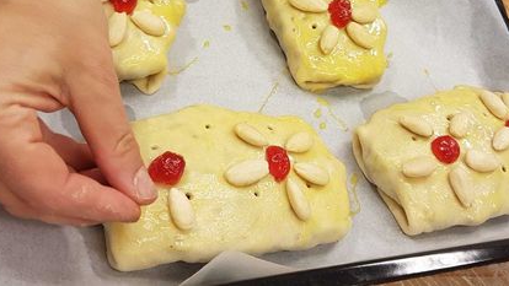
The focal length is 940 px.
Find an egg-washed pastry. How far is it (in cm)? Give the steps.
Position in the image: (231, 188)
Opposite edges: (106, 225), (344, 173)
Size in the image = √((344 − 106)² + (225 − 173)²) = 244 px
True size ≈ 13.0 cm
Depth = focal length × true size / size in the image = 940 × 13.0 / 244 = 50.1 cm
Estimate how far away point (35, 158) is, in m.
0.363
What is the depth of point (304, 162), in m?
0.520
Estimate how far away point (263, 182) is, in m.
0.508
